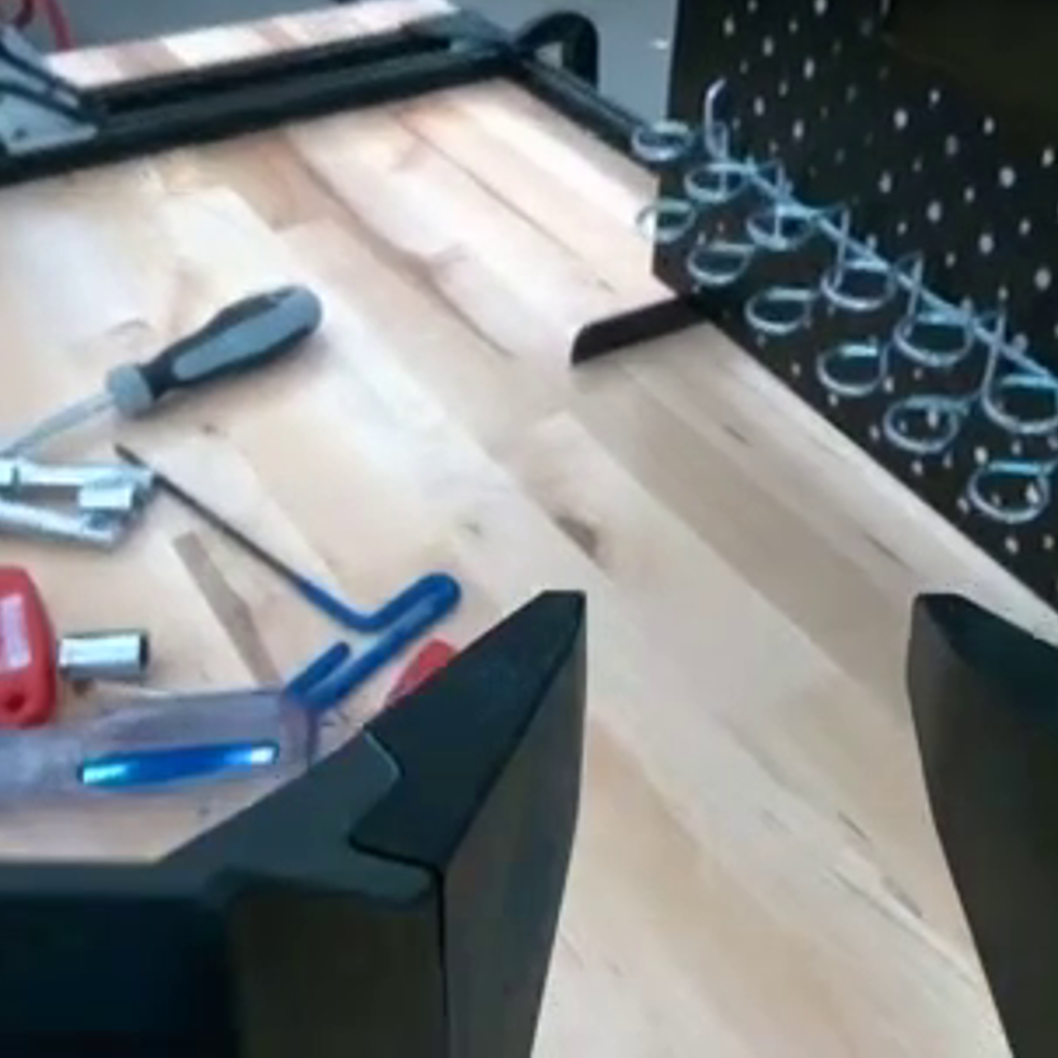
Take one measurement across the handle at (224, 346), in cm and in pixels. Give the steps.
True size: about 9.8 cm
Edges: (116, 401), (316, 301)
Size in pixels = sqrt((316 - 116)^2 + (401 - 301)^2) = 224 px
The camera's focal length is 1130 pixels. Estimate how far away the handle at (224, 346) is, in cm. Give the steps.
Depth = focal length * true size / size in pixels = 1130 * 9.8 / 224 = 49.4 cm
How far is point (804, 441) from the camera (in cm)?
51.6
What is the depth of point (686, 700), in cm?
39.9
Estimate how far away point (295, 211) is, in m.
0.649
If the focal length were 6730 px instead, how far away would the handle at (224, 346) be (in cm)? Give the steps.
Depth = focal length * true size / size in pixels = 6730 * 9.8 / 224 = 294.4 cm
